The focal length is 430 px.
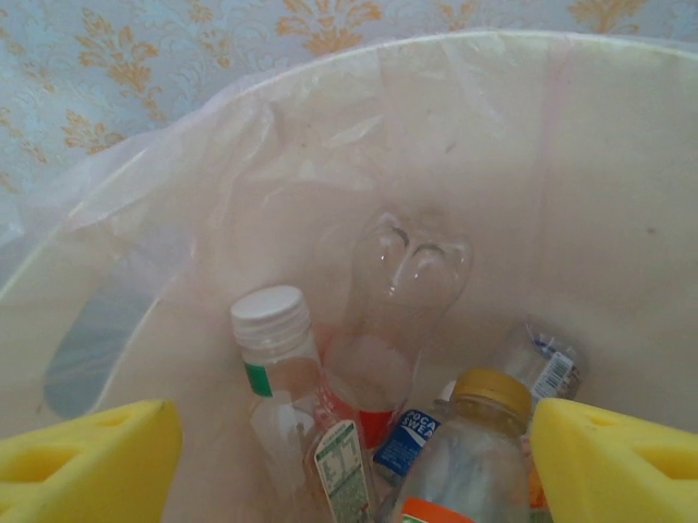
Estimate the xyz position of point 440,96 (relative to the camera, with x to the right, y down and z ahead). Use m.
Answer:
(0.037, -0.069, 0.181)

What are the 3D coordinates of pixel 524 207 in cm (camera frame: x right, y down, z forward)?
(8.4, -2.5, 21.0)

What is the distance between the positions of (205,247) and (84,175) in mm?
56

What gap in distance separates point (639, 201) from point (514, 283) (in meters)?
0.092

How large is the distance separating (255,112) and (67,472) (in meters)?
0.148

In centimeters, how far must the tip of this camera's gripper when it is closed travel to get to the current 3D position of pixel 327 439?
13.6

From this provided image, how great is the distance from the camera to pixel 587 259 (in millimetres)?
204

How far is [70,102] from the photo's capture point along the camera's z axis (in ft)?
1.023

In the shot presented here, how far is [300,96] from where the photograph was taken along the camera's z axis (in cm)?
18.0

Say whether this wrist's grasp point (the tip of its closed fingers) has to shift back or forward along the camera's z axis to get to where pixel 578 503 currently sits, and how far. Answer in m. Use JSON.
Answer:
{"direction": "back", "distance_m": 0.017}

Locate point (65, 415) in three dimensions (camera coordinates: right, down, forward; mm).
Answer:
(-101, 55, 148)

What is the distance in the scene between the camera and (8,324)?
0.134m

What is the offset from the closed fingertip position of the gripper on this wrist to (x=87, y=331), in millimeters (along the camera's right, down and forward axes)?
(-100, -7, 66)

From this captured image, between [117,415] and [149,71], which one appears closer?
[117,415]

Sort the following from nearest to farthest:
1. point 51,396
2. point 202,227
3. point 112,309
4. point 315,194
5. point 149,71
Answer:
1. point 51,396
2. point 112,309
3. point 202,227
4. point 315,194
5. point 149,71

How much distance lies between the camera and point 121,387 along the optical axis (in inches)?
6.87

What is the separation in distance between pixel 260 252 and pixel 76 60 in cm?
19.8

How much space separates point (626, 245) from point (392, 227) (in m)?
0.109

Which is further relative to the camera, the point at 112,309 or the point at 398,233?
the point at 398,233

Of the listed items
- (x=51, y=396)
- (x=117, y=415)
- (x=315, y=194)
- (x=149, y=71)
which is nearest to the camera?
(x=117, y=415)

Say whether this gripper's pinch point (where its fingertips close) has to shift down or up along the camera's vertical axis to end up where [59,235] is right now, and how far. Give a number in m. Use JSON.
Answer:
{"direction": "up", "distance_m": 0.043}

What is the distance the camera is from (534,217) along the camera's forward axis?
210mm

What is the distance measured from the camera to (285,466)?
0.215m

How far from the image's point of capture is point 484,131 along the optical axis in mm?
188

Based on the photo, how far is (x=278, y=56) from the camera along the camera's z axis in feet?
0.840
